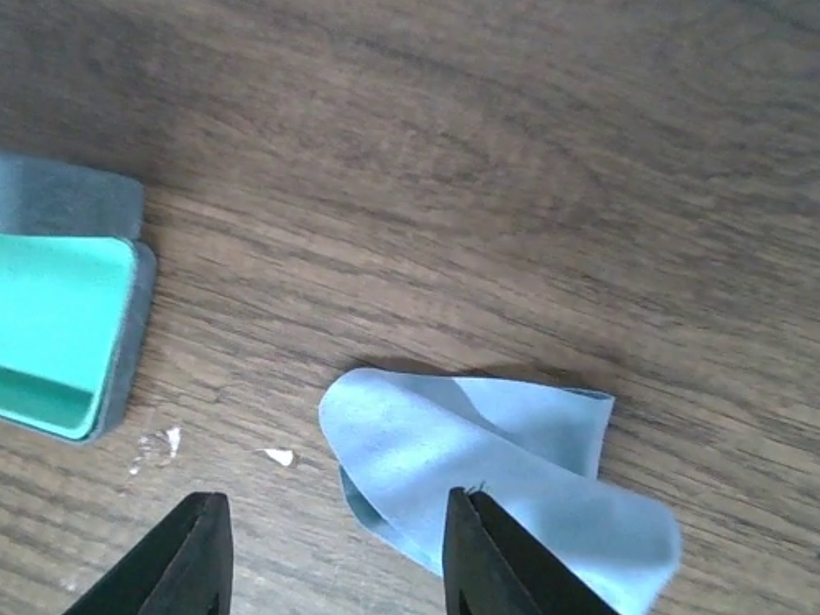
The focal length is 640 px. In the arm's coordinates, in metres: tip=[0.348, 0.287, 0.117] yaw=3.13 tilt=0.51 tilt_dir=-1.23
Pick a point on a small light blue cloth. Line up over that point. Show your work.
Small light blue cloth: at (411, 438)
Where the gripper would land: (394, 433)
Offset right in the picture ≈ 0.005 m
Offset up in the picture ≈ -0.001 m
Picture right, in the arm's axes = (cos(yaw), sin(yaw)) = (cos(3.13), sin(3.13)) = (-1.000, 0.012)
Picture up, in the arm's axes = (-sin(yaw), cos(yaw)) = (-0.012, -1.000)
Move = offset right · picture right + offset up · picture up = 0.005 · (-1.000, 0.012) + (-0.001) · (-0.012, -1.000) = (-0.005, 0.001) m
Target = tip + move = (0.348, 0.287) + (-0.005, 0.001) = (0.343, 0.288) m
Length of the move = √((-0.005)² + 0.001²) = 0.005 m
Already lined up (within 0.02 m)? 0.005 < 0.02, so yes
